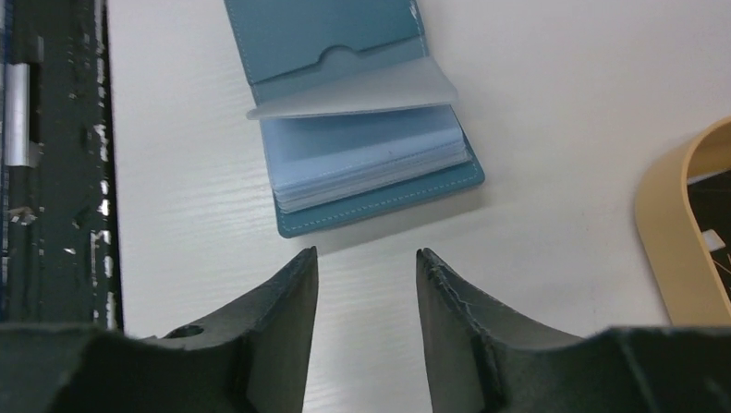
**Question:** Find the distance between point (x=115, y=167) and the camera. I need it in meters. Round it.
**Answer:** Maybe 0.23 m.

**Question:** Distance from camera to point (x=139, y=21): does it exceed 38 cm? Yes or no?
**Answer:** No.

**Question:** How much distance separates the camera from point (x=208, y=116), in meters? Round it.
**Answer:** 0.24 m.

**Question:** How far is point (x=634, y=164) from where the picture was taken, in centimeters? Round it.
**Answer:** 21 cm, roughly.

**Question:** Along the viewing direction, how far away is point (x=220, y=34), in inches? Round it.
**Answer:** 10 in.

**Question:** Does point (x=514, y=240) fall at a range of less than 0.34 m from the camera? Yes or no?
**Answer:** Yes.

